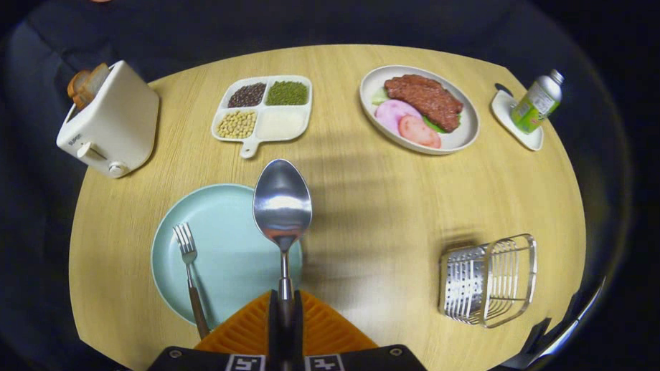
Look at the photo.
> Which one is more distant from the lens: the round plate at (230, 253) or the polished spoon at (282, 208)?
The round plate.
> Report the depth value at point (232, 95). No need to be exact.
~15 inches.
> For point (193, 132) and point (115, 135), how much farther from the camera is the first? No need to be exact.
~5 inches.
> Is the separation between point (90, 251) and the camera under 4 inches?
No.
